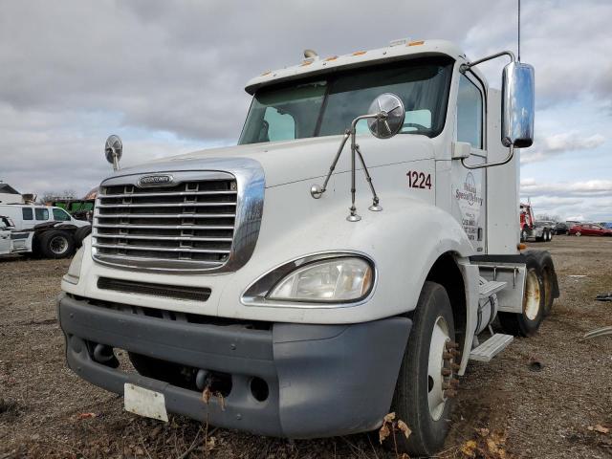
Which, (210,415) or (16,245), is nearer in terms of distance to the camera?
(210,415)

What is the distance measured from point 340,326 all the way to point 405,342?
400mm

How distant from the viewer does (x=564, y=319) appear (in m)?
6.55

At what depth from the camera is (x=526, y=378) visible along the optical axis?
162 inches

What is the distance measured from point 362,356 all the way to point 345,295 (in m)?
0.27

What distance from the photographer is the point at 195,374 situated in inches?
108

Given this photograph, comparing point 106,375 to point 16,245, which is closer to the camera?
point 106,375

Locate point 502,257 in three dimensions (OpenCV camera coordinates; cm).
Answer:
(213, 31, 538)

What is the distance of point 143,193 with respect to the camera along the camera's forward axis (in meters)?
2.78

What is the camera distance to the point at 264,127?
4.41 m

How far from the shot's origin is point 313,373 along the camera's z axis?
2.10 metres

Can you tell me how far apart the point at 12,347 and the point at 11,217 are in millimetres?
13456

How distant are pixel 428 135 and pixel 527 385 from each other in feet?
6.99

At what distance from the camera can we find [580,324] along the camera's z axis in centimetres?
621

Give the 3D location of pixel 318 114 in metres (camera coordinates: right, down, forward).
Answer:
(0.10, -0.92, 3.96)

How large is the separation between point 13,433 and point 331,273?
8.01 ft

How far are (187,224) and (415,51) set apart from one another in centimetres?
228

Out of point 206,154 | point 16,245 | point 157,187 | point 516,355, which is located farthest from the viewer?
point 16,245

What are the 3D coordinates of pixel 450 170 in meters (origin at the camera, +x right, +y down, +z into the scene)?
(1.10, -0.45, 3.77)

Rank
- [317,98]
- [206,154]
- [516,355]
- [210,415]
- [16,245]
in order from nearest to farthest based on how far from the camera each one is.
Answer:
[210,415], [206,154], [317,98], [516,355], [16,245]

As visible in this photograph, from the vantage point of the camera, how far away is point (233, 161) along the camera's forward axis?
254cm

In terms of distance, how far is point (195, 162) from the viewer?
105 inches

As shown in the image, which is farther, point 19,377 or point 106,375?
point 19,377
